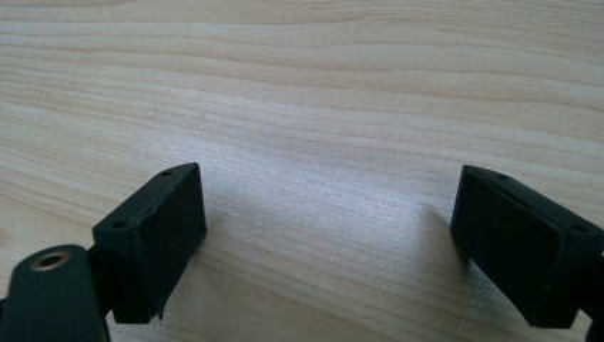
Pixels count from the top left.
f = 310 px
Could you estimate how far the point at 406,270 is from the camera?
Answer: 10 cm.
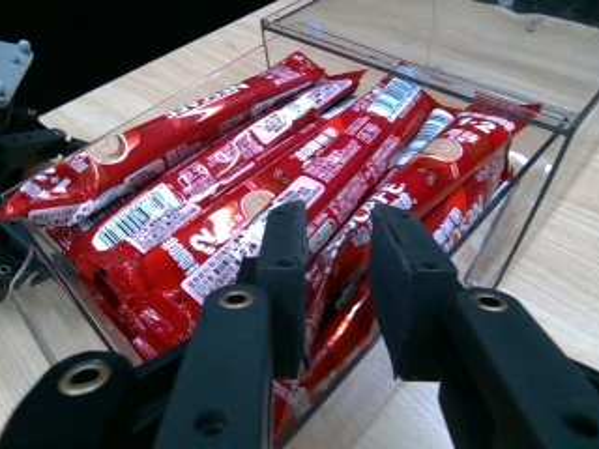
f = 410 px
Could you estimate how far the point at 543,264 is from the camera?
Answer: 23 cm.
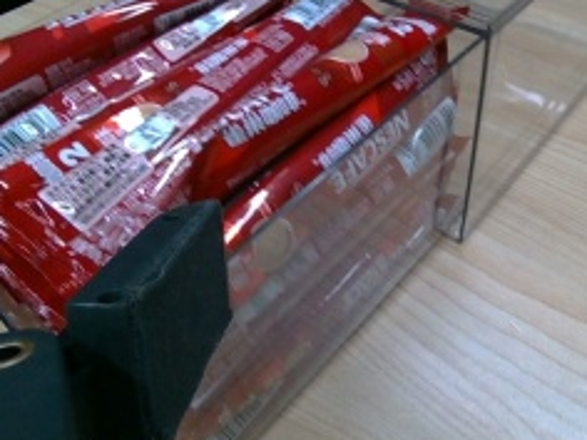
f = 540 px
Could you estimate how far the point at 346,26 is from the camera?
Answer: 19 cm.
